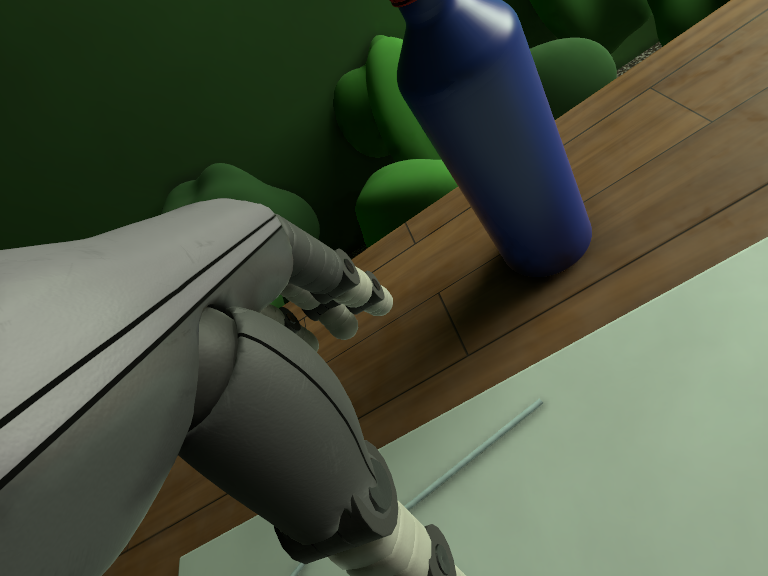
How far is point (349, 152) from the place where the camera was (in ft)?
5.352

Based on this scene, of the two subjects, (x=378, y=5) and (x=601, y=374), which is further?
(x=378, y=5)

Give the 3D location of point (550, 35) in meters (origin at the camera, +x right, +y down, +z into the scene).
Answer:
(0.570, -0.864, 1.514)

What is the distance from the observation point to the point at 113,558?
5.6 cm

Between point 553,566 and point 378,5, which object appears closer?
point 553,566

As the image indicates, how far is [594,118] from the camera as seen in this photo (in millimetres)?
617

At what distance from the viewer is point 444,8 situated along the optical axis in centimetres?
32.3

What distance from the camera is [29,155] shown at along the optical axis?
1.381 meters

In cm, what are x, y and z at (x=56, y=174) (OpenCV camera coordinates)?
(-106.4, -36.9, 143.9)

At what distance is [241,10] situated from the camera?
4.122ft

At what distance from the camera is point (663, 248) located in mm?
469

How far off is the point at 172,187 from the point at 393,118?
825 mm

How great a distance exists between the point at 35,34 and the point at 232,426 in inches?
62.84

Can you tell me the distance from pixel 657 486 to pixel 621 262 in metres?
0.231

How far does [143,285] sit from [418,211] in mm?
972

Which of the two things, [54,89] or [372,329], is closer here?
[372,329]

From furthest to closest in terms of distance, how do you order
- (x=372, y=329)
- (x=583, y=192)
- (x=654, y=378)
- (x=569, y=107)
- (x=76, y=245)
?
(x=569, y=107)
(x=372, y=329)
(x=583, y=192)
(x=654, y=378)
(x=76, y=245)

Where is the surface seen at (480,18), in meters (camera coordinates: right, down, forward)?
(0.071, -0.198, 0.325)

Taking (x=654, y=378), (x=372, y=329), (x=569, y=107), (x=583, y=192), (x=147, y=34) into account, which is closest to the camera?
(x=654, y=378)

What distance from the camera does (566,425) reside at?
1.371 feet

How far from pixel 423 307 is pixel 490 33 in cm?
35.4

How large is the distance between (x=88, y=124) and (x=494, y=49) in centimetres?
147.0

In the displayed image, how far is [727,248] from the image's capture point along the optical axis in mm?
434
